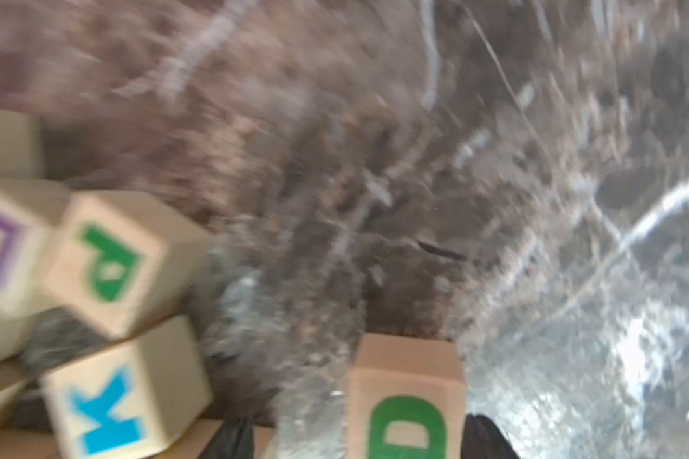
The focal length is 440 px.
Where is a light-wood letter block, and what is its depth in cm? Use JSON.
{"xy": [124, 399], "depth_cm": 12.2}
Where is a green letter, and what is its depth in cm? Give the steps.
Pixel: (402, 407)
Endpoints: (369, 432), (447, 438)
Size in the image = √((447 − 369)² + (438 − 432)²) = 78 px
Physical size ≈ 2.0 cm
Distance = focal length × physical size ÷ size in the image = 440 × 2.0 ÷ 78 = 11.3 cm
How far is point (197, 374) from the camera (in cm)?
14.4
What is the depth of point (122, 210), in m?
0.125
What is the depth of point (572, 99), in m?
0.136
